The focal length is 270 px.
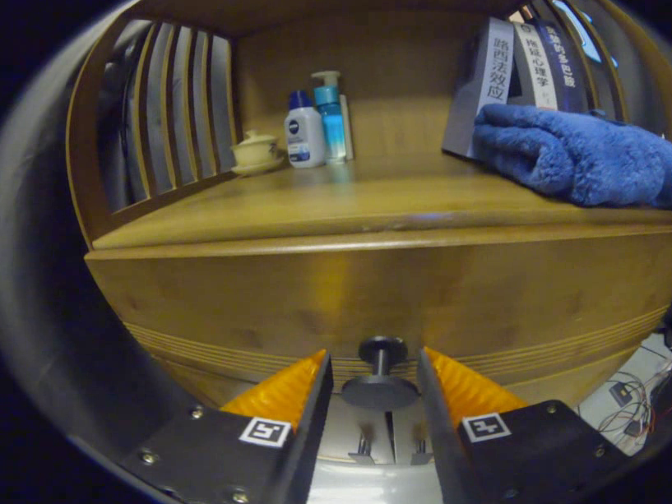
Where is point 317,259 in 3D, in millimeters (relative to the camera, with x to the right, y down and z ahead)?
(-9, 4, 124)

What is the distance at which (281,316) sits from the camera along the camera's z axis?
5.68 inches

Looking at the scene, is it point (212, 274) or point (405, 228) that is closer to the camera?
point (405, 228)

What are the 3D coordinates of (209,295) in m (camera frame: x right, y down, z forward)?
(-0.078, 0.030, 0.149)

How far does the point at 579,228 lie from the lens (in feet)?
0.303

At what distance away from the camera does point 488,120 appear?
0.187m

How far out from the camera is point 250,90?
401 mm

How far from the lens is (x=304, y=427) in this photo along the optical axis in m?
0.074

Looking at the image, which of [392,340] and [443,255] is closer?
[443,255]

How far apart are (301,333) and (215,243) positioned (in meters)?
0.075

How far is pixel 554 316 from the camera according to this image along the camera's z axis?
4.54 inches

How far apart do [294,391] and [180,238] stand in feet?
0.403

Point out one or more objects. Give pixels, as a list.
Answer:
- knob (380, 381)

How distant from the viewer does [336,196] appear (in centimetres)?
16.6

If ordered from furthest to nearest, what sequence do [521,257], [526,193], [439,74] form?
1. [439,74]
2. [526,193]
3. [521,257]

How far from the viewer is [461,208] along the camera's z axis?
0.374 ft

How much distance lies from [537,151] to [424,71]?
36.4 cm

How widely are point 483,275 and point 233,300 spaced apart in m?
0.134
